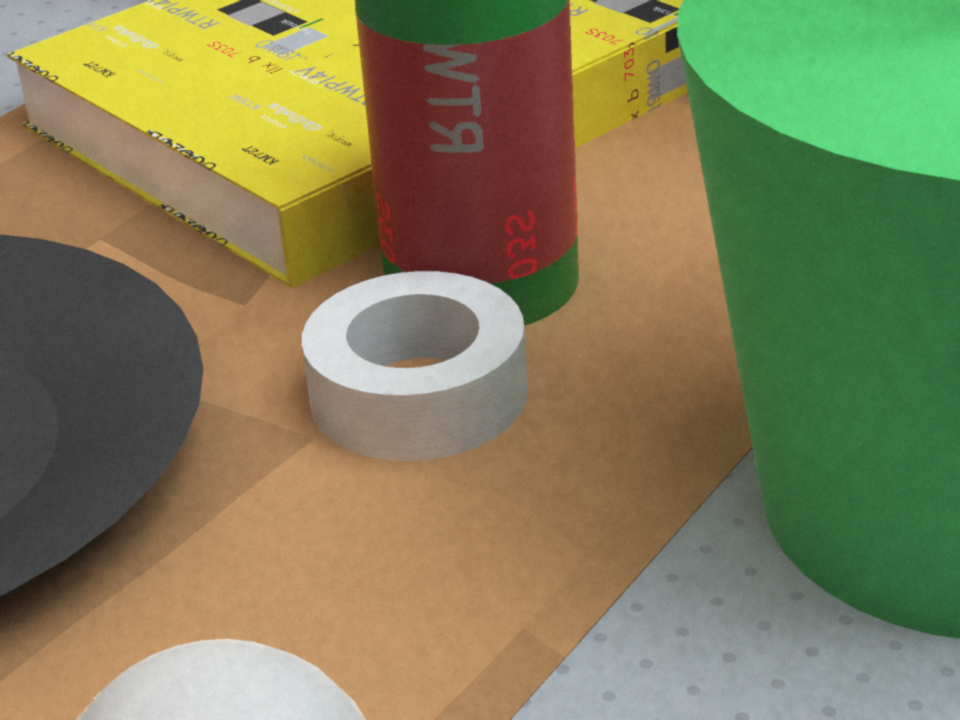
camera range to point (477, 280) ... 45.8 cm
point (867, 374) depth value ... 33.3 cm
closer to viewer point (717, 160) vs point (434, 431) ... Point (717, 160)
